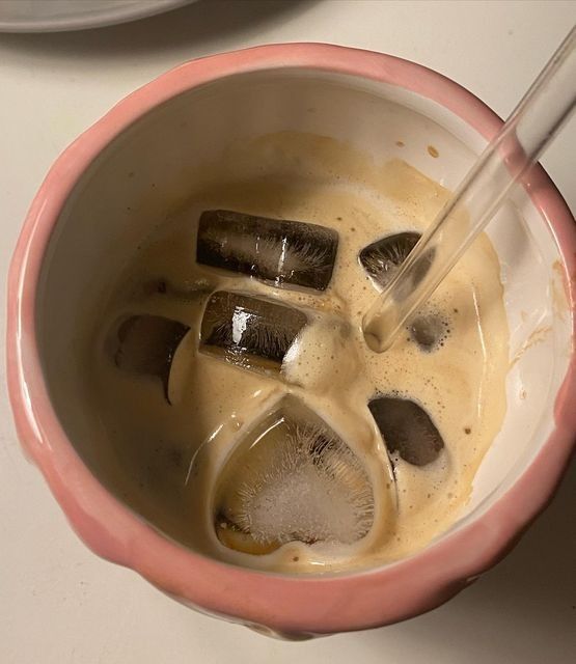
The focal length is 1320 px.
Q1. Let me know the depth of the beige liquid.
A: 488 millimetres
B: 1054 millimetres
C: 2278 millimetres
D: 226 millimetres
A1. D

Q2. Let me know whether the melting ice cube located at (291,486) is farther from the camera than 400 millimetres.
A: Yes
B: No
A2. B

Q3. Estimate the distance from the camera to the spot at pixel (258,12).
A: 263 millimetres
B: 2666 millimetres
C: 569 millimetres
D: 1231 millimetres
A3. A

Q4. Length of the straight line joining the beige liquid located at (318,366) and the melting ice cube located at (291,486), in mm? Roughly is fine.
A4. 21 millimetres

